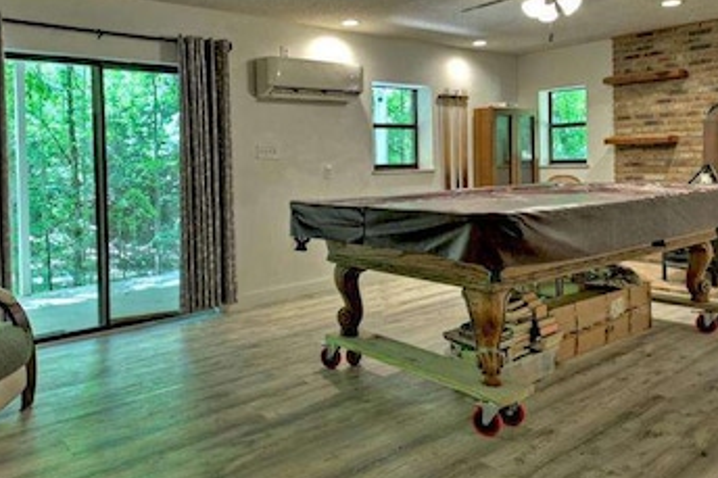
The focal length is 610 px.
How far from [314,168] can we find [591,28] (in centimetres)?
317

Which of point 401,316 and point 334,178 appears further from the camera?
point 334,178

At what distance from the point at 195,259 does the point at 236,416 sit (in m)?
1.95

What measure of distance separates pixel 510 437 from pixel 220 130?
313cm

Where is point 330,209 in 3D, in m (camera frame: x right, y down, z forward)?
(-0.16, -0.16, 3.21)

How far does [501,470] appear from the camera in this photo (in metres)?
2.55

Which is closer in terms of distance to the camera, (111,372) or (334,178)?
(111,372)

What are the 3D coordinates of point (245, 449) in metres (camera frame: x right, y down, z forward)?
(-0.50, 0.89, 2.69)

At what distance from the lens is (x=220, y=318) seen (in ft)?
15.9

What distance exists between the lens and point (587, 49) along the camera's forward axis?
6894 mm

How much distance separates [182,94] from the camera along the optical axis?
14.9ft

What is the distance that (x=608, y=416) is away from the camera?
9.98 feet

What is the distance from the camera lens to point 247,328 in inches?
179

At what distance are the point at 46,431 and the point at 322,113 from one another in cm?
361

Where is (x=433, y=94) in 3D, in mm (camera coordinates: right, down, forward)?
(803, -1607, 6620)

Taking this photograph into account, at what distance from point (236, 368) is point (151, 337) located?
1.02 metres

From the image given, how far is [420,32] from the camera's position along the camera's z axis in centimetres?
592

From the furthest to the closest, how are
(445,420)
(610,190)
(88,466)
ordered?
(610,190)
(445,420)
(88,466)

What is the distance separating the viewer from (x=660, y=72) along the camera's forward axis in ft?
20.5

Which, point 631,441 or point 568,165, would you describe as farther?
point 568,165

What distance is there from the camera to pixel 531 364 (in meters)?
3.43

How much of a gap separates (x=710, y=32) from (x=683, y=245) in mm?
3059

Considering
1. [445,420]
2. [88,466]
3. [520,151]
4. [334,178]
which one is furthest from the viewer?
[520,151]
